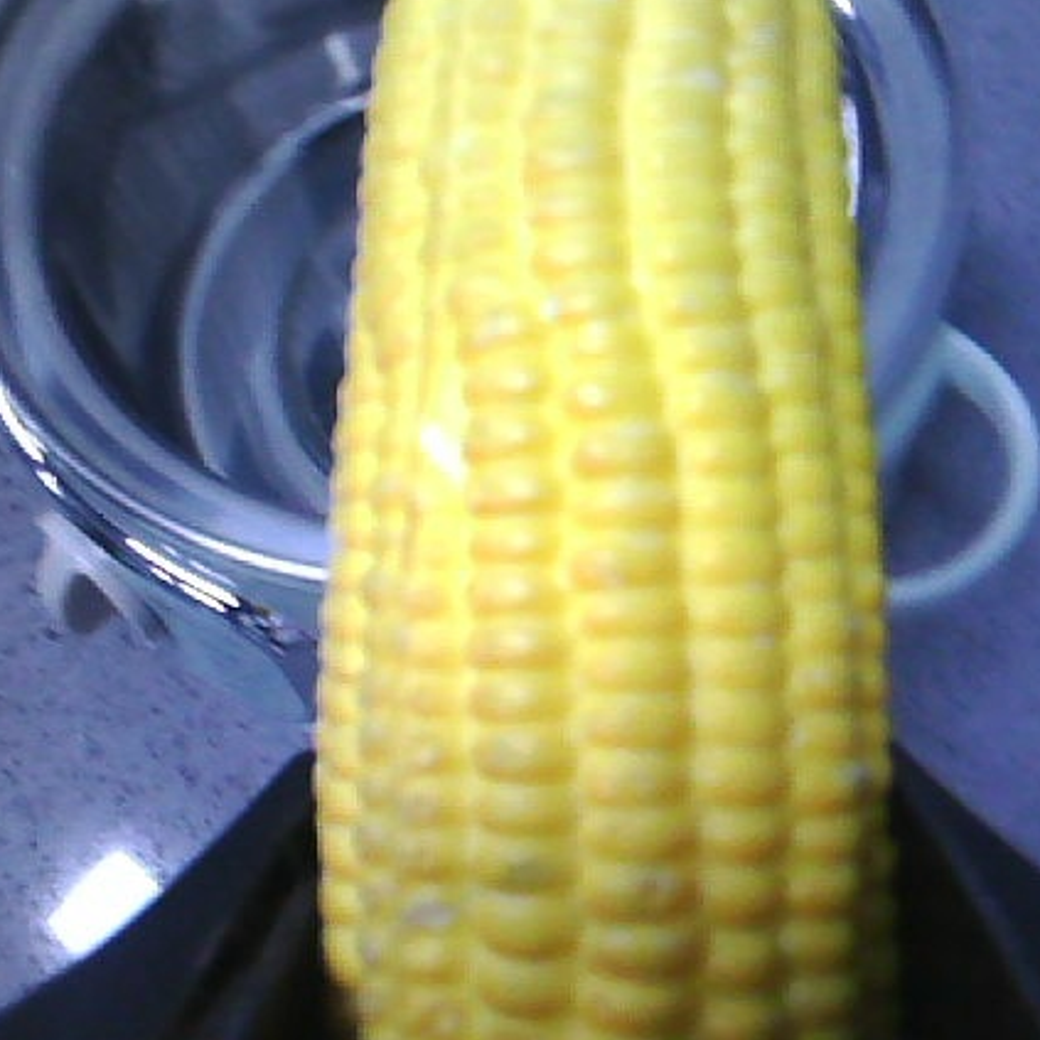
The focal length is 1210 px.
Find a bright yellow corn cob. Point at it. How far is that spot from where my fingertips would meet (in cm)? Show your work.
Where the fingertips would meet: pixel (600, 834), depth ≈ 11.7 cm
Bright yellow corn cob: pixel (603, 770), depth ≈ 8.2 cm
Forward = object depth − fingertip depth = 8.2 − 11.7 = -3.5 cm
Right of the fingertips ≈ -0.1 cm
Down from the fingertips ≈ -1.4 cm
Total distance = √(forward² + right² + down²) = √((-3.5)² + (-0.1)² + (-1.4)²) = 3.8 cm
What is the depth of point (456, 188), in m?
0.091
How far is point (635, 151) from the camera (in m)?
0.090
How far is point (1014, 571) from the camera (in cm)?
37.5
